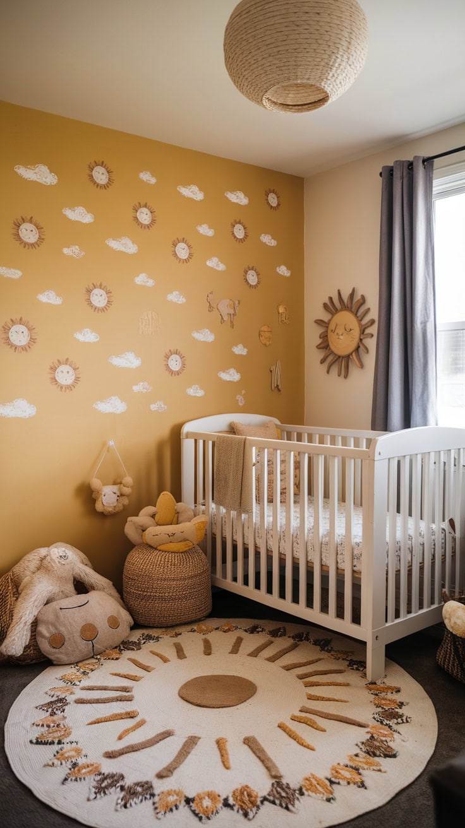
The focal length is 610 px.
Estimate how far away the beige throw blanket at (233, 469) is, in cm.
282.4
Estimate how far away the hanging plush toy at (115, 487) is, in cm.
301.6
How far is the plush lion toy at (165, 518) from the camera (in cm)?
288.1
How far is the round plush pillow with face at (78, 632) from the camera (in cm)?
244.9
